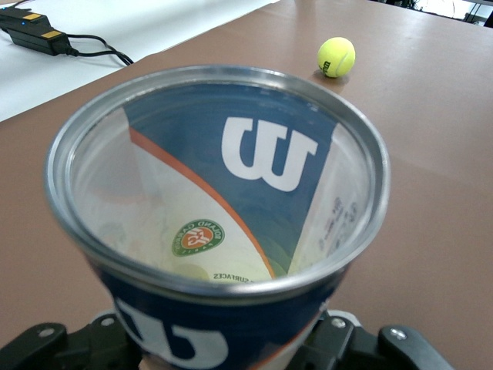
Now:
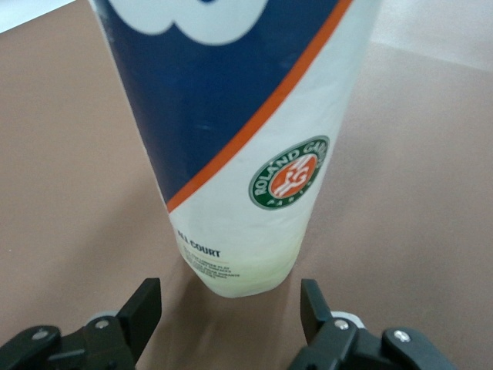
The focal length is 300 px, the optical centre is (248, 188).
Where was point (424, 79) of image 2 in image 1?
[401, 186]
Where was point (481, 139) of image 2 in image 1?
[447, 255]
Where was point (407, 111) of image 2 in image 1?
[384, 221]
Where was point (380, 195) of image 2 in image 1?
[353, 312]
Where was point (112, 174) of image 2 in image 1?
hidden
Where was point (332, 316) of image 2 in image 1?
on the gripper
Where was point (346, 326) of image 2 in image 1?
on the gripper
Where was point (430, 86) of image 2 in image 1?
[406, 195]
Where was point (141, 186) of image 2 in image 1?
hidden
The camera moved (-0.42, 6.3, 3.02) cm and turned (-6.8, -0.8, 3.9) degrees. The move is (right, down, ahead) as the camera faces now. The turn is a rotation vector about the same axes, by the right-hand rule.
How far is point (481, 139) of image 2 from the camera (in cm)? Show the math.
Match in image 1: (447, 255)
Lens distortion: small
Without the rotation = (447, 255) rotated by (6.8, 0.8, -3.9) degrees = (453, 205)
Parallax in y = 205 - 139 = 66 px
Pixels from centre = 205 - 188 = 17 px
Depth = (focal length * move down - pixels from centre * move ahead) / parallax = (300 * 6.3 - 17 * 3.02) / 66 = (1890 - 51.34) / 66 = 1838.66 / 66 = 27.9 cm
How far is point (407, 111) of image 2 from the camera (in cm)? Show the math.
Match in image 1: (384, 221)
Lens distortion: small
Without the rotation = (384, 221) rotated by (6.8, 0.8, -3.9) degrees = (389, 176)
Parallax in y = 176 - 111 = 65 px
Pixels from centre = 176 - 188 = -12 px
Depth = (focal length * move down - pixels from centre * move ahead) / parallax = (300 * 6.3 - (-12) * 3.02) / 65 = (1890 - (-36.24)) / 65 = 1926.24 / 65 = 29.6 cm
